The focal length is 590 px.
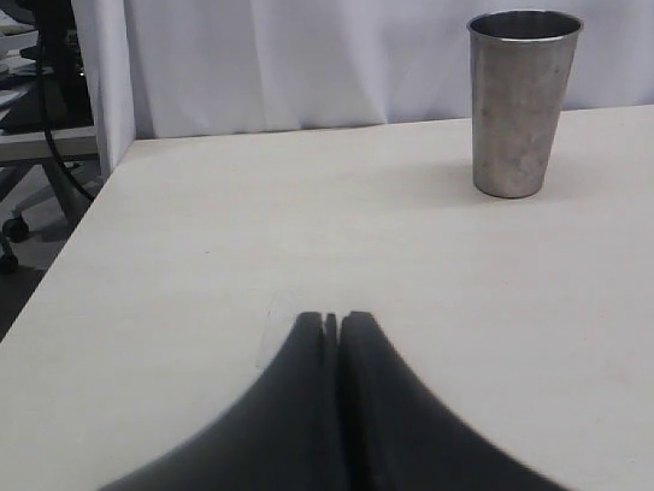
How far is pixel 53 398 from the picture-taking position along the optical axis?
376mm

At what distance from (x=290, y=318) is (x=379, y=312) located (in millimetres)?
63

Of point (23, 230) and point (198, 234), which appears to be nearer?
point (198, 234)

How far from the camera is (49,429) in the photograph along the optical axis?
1.173ft

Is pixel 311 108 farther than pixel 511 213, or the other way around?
pixel 311 108

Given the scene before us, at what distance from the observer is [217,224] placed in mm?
534

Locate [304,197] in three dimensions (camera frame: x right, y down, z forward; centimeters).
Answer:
(-2.2, -4.5, 56.1)

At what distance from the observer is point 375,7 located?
61.8 centimetres

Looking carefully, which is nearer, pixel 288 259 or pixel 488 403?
pixel 488 403

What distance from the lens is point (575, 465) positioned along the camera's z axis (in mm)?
303

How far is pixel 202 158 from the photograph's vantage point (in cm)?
65.5

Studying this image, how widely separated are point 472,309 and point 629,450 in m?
0.13

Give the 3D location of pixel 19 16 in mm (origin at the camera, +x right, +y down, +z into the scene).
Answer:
(-683, -511, 1335)

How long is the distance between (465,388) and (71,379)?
0.810ft

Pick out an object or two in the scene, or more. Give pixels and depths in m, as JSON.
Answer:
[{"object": "white curtain", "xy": [323, 35], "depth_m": 0.630}]

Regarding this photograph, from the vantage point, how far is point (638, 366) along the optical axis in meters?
0.35

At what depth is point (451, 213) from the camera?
0.51 meters

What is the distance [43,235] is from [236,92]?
1.75 meters
